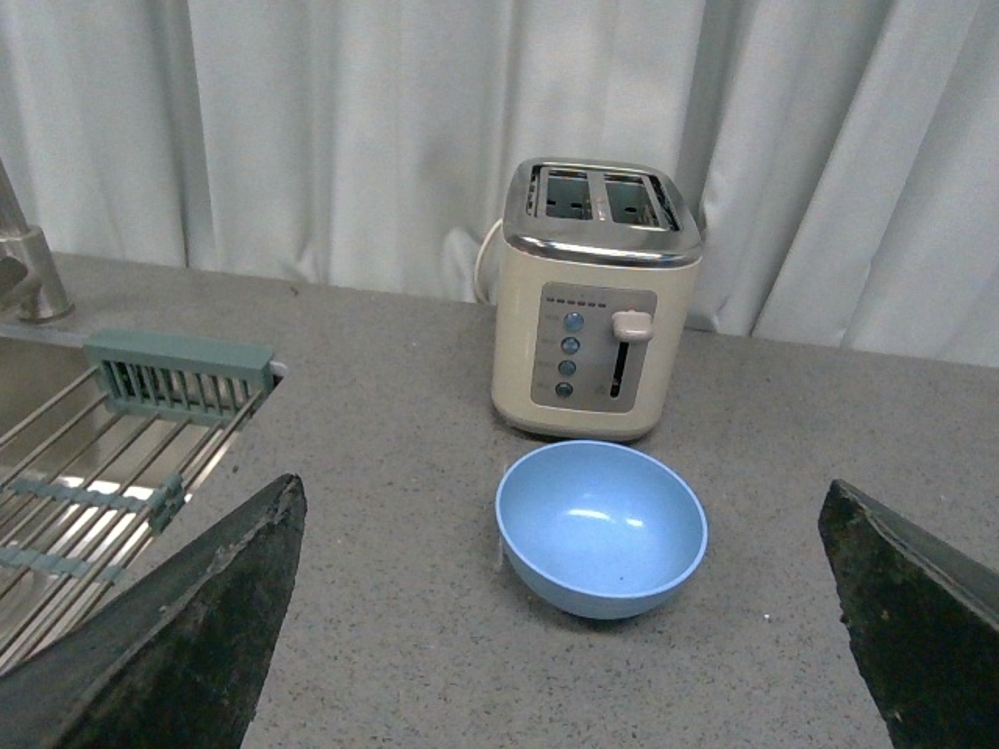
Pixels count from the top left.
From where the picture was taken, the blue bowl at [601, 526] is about 46 centimetres away.
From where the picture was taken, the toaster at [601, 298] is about 45 centimetres away.
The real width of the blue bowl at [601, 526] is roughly 14 centimetres.
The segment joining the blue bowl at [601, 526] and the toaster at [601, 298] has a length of 17 centimetres.
